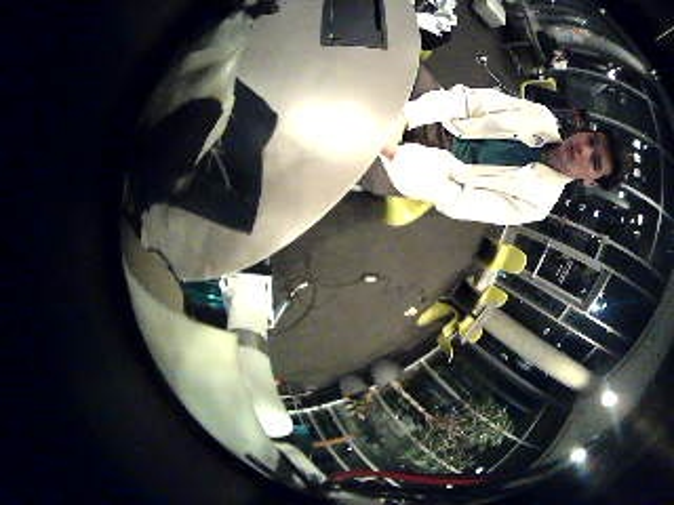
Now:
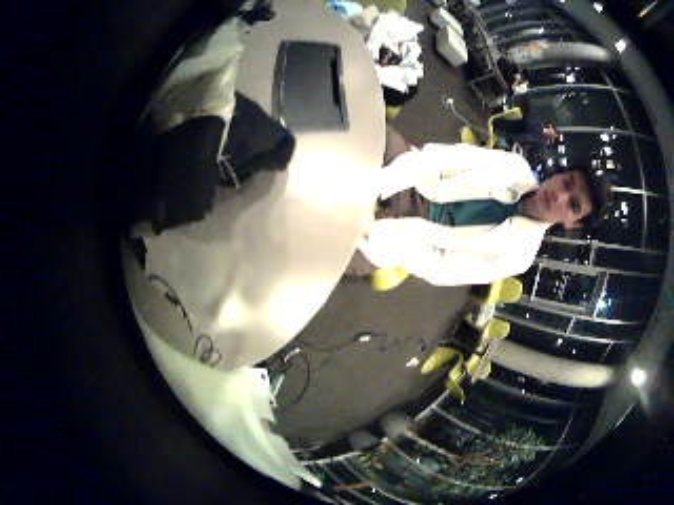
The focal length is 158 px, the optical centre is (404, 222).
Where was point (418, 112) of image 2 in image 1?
[450, 61]
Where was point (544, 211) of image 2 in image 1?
[567, 160]
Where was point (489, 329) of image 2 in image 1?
[487, 295]
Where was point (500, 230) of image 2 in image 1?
[521, 173]
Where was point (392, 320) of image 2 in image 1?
[398, 265]
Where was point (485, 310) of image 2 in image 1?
[487, 275]
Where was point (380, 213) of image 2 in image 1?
[406, 140]
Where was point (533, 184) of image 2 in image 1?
[558, 138]
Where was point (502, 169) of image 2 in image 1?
[529, 116]
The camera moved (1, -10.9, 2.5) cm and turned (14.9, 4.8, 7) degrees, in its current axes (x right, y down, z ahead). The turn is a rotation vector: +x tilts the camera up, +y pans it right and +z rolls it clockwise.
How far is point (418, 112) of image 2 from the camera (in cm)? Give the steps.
Same point in image 1: (450, 61)
Lens distortion: too large to triangulate
Estimated depth ≈ 137.1 cm
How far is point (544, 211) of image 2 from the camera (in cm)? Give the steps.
Same point in image 1: (567, 160)
Lens distortion: too large to triangulate
Estimated depth ≈ 38.6 cm
